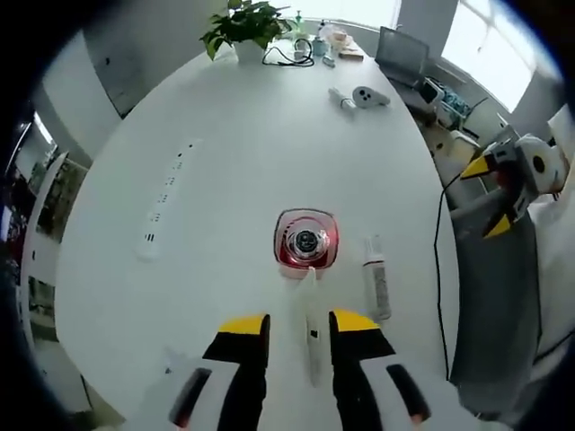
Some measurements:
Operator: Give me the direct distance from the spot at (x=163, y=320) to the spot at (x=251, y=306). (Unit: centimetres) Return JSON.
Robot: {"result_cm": 16.0}
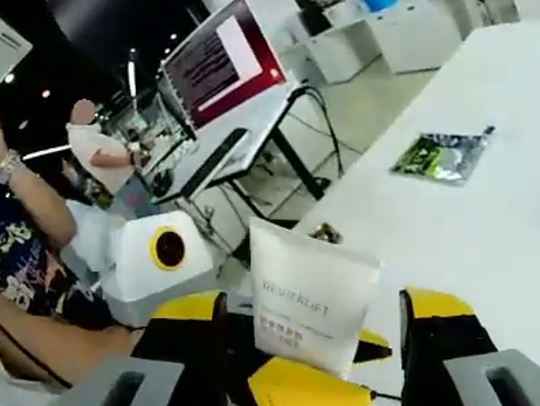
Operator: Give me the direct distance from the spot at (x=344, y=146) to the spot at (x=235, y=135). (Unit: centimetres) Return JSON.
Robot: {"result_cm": 190.1}
